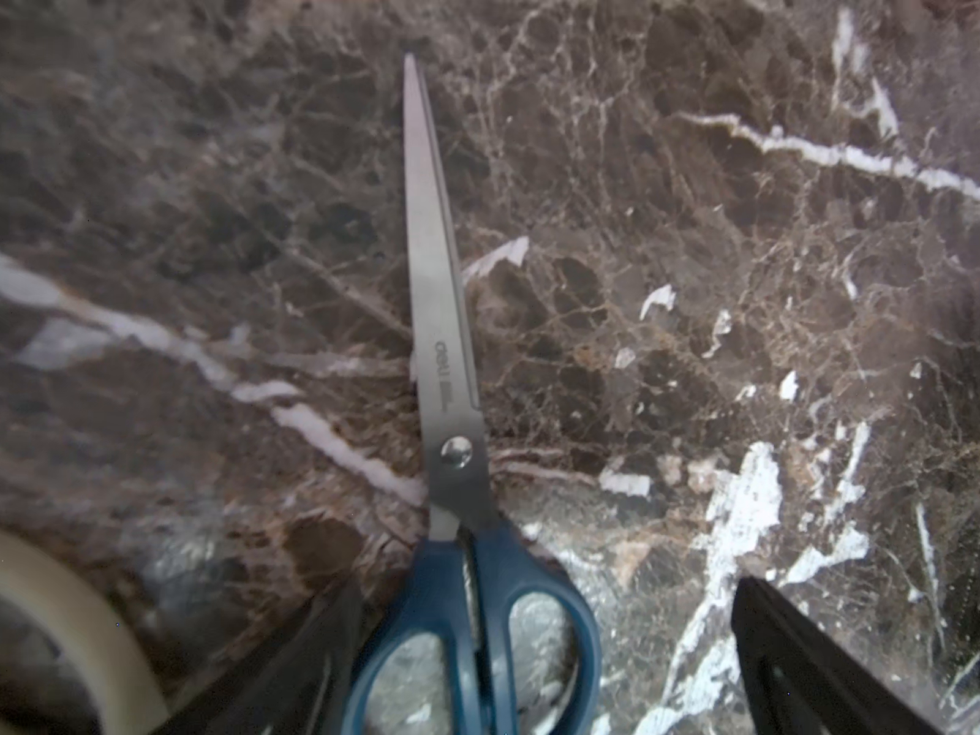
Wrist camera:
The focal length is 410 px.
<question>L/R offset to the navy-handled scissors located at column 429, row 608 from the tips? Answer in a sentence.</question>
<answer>The horizontal offset in the image from the tool tip to the navy-handled scissors located at column 429, row 608 is 2.7 centimetres to the left.</answer>
